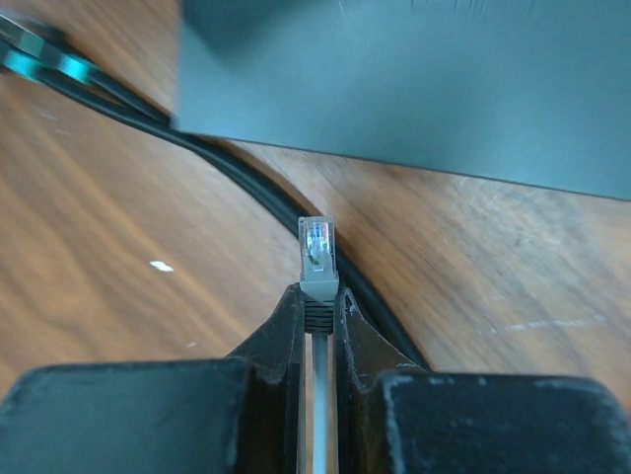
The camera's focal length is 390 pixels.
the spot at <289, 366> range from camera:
2.9 inches
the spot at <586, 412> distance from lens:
1.2 inches
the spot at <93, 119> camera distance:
6.6 inches
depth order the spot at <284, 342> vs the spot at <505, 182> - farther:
the spot at <505, 182>
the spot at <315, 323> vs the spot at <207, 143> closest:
the spot at <315, 323>
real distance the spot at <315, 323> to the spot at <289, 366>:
2.0 inches
